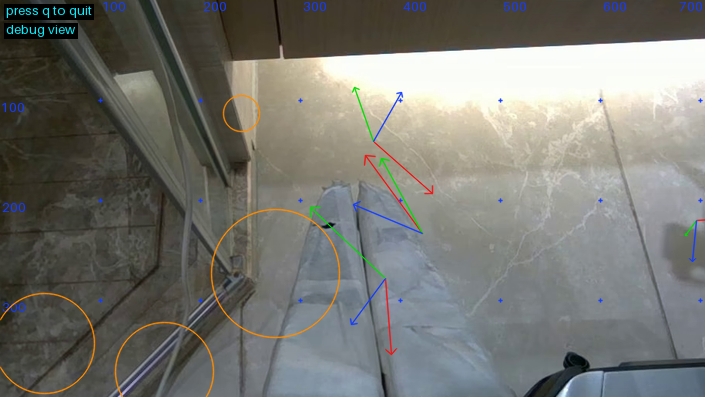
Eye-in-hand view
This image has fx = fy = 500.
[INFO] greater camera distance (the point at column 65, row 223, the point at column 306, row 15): The point at column 65, row 223.
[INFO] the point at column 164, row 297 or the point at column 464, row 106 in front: The point at column 164, row 297.
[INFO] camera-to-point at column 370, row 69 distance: 84.8 centimetres.
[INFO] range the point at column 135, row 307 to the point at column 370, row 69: 52.7 centimetres.
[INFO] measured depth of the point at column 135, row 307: 63.8 centimetres.
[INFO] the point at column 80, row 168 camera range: 71.8 centimetres.
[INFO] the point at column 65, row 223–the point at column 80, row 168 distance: 9.0 centimetres.
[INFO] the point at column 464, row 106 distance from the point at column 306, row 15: 37.1 centimetres.
